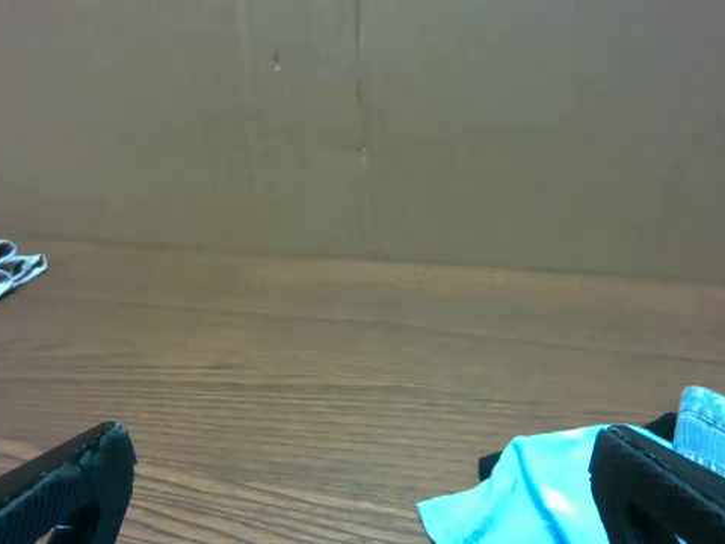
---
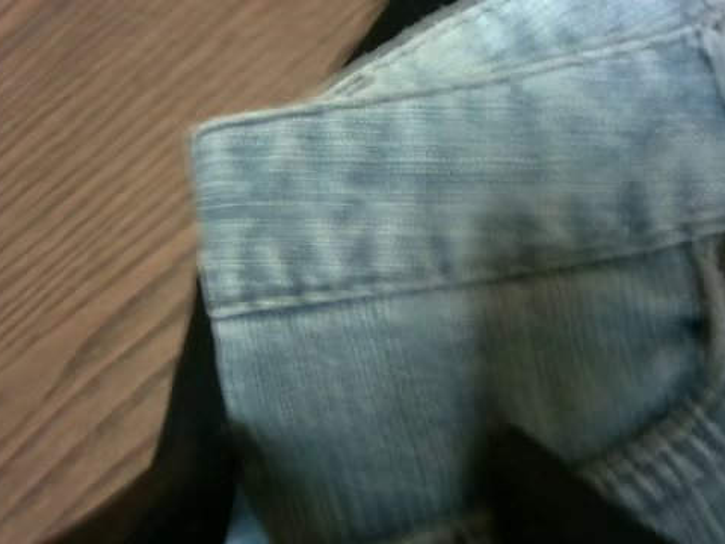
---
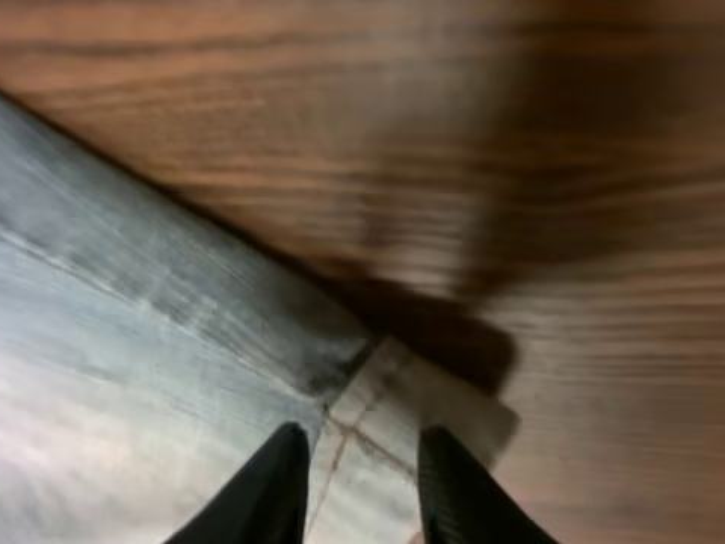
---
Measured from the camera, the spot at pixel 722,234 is 89 mm away.
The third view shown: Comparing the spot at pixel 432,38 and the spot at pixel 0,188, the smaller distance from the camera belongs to the spot at pixel 432,38.
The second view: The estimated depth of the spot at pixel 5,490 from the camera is 138 mm.
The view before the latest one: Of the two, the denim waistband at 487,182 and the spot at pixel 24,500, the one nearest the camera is the denim waistband at 487,182.
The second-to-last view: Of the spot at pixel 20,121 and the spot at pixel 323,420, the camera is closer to the spot at pixel 323,420.
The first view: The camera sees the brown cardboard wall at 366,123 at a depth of 589 mm.
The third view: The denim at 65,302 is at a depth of 137 mm.
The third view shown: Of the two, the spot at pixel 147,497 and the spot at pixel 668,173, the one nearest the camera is the spot at pixel 668,173.
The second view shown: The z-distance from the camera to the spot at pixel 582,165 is 100 mm.
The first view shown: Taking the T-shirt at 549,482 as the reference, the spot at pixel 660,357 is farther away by 156 mm.
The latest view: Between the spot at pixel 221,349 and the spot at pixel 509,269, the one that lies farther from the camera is the spot at pixel 221,349.
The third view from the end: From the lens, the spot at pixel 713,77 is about 497 mm away.
